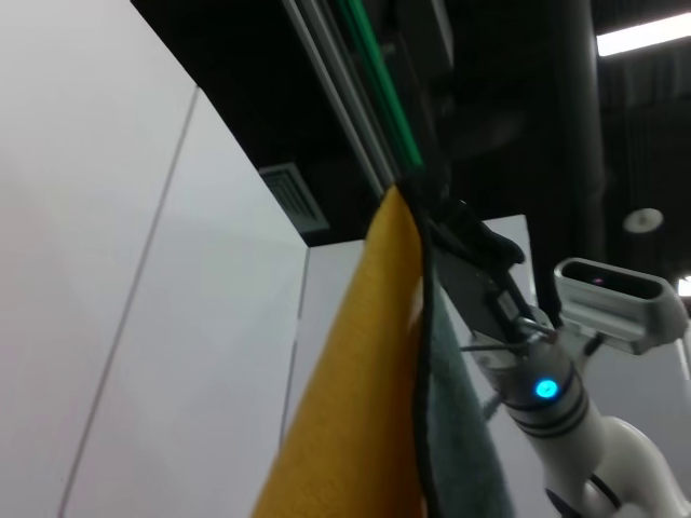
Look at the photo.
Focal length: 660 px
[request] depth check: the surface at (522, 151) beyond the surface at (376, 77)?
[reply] yes
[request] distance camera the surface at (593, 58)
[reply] 10.0 feet
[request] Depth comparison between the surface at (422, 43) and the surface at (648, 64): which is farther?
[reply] the surface at (648, 64)
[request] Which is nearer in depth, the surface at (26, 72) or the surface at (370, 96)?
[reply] the surface at (26, 72)
